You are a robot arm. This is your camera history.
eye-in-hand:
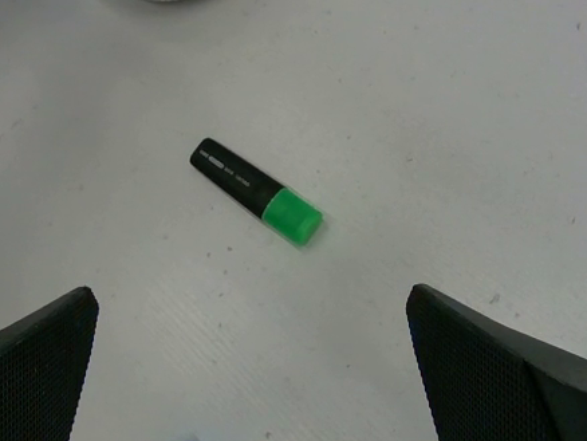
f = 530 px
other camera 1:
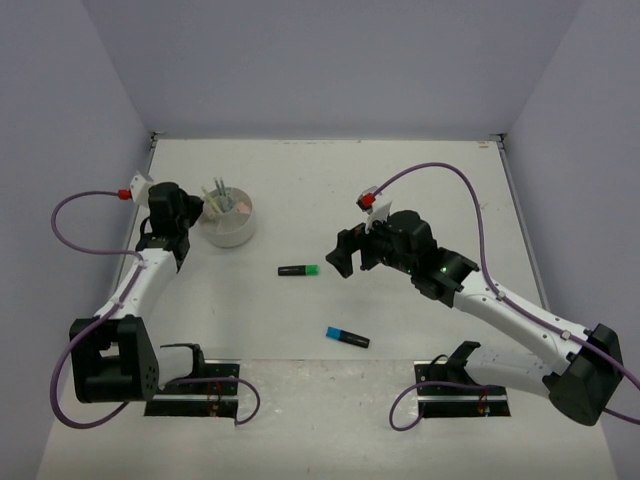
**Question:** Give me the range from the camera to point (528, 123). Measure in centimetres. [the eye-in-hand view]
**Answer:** 34.2

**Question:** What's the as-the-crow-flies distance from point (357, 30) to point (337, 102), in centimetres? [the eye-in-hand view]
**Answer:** 5.8

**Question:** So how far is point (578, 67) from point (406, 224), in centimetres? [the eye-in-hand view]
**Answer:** 14.7

